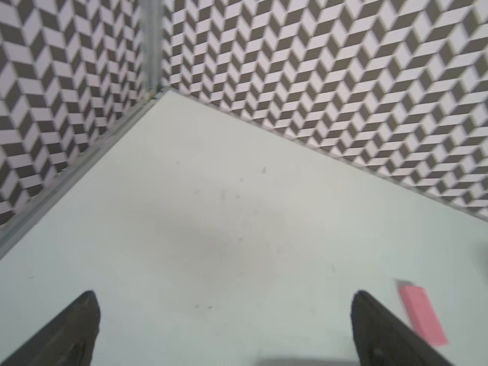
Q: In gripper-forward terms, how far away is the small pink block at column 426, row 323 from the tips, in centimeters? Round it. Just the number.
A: 13
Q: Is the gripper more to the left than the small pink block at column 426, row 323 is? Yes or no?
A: Yes
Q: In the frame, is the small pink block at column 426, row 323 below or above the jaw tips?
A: Below
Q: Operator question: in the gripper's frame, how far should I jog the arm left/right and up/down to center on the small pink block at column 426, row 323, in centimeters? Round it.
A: right by 26 and down by 23
